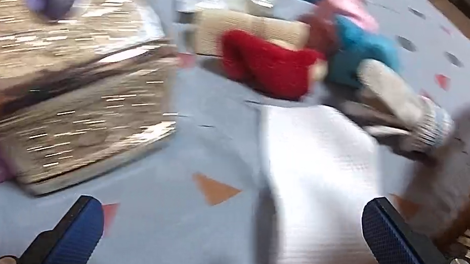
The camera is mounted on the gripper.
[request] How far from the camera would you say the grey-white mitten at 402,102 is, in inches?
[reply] approx. 9.7in
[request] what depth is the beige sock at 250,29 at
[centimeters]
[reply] approx. 29.4cm
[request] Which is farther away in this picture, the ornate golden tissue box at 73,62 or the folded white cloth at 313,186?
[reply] the folded white cloth
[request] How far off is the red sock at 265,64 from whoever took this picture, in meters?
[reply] approx. 0.271m
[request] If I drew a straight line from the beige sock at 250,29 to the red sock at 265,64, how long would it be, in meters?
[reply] approx. 0.046m
